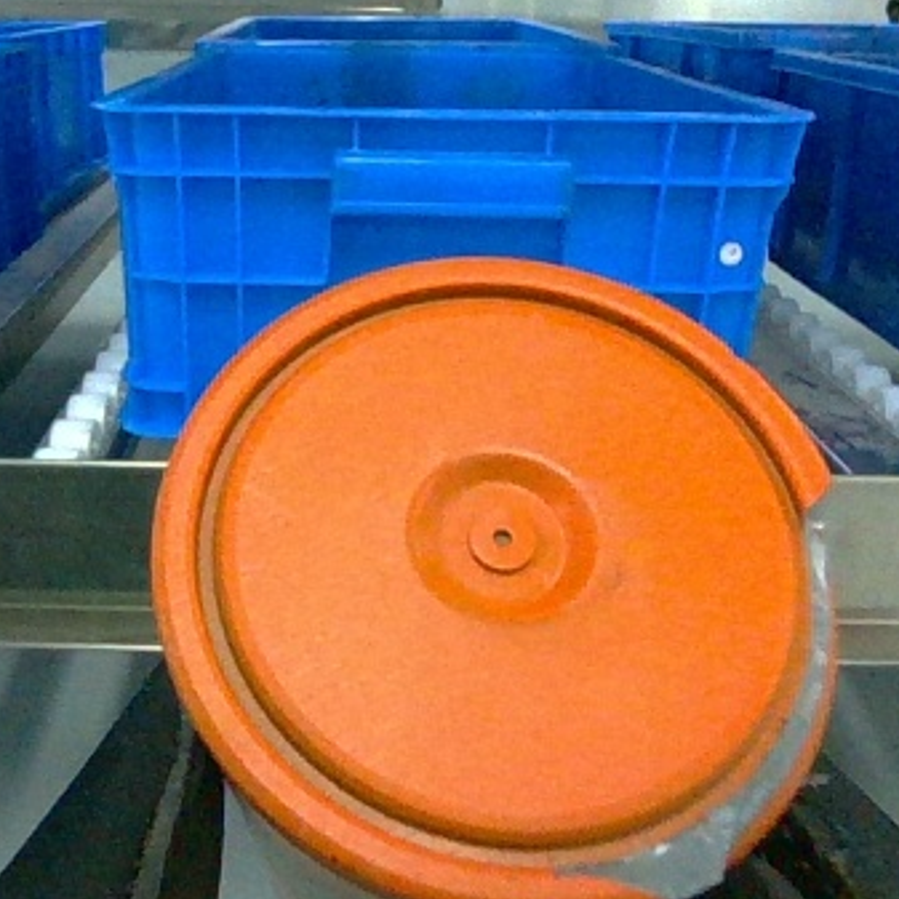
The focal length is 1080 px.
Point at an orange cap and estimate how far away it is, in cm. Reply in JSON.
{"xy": [486, 617], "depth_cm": 6.5}
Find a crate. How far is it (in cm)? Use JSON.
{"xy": [294, 169], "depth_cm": 47.2}
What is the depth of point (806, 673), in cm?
6.5
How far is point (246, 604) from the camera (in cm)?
6.5
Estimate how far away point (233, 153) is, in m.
0.47
